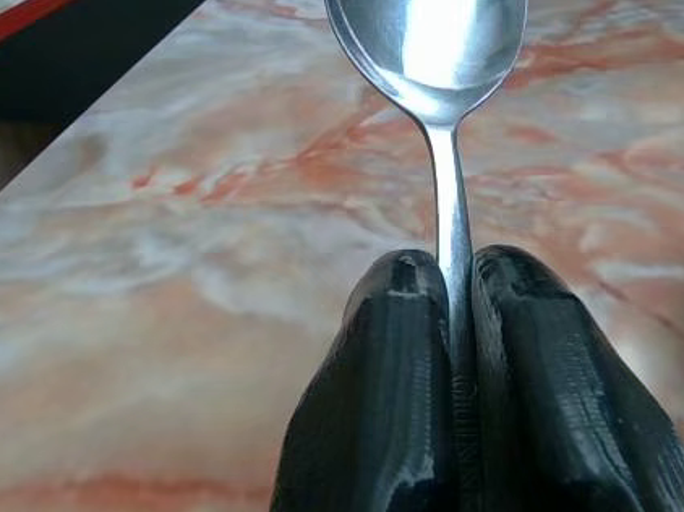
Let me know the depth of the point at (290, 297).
24.3 centimetres, roughly.
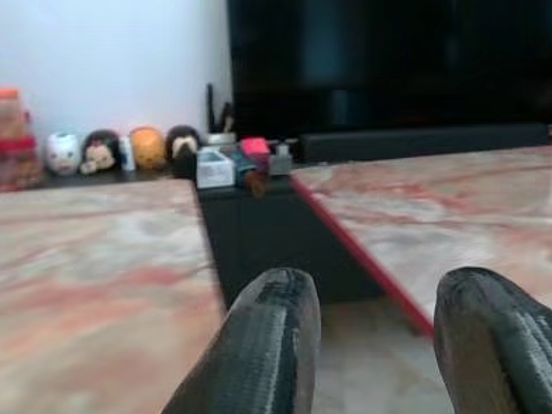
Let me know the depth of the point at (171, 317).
46.1 centimetres, roughly.
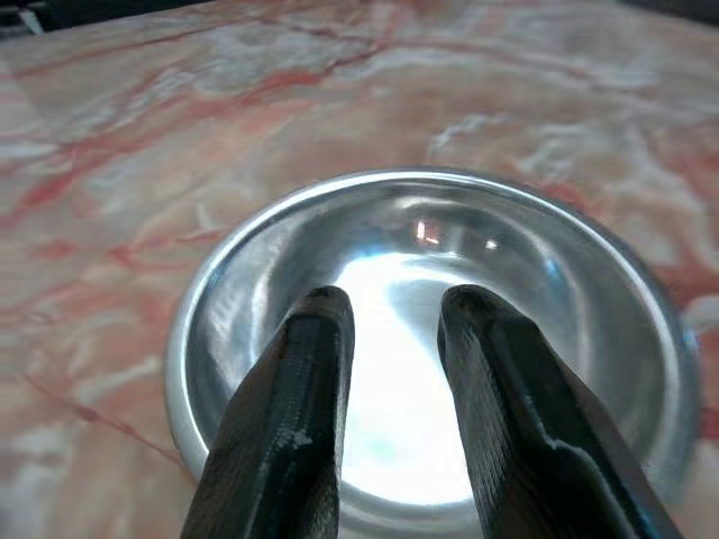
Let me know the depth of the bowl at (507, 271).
21.3 centimetres, roughly.
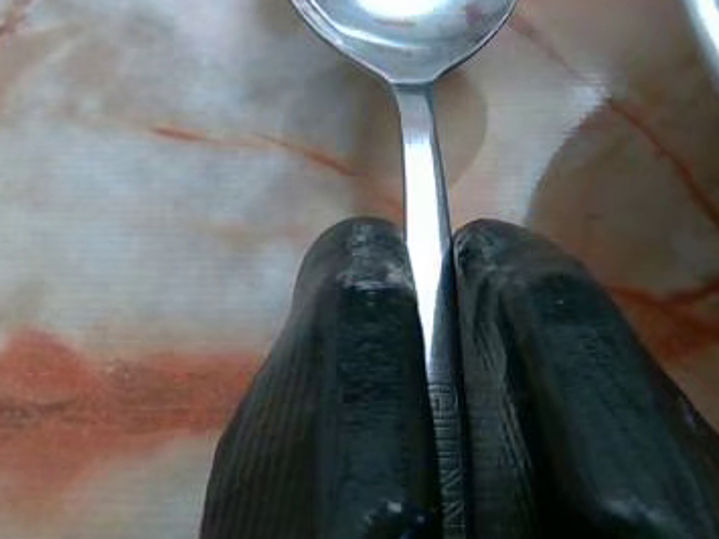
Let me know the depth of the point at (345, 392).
6.5 centimetres, roughly.
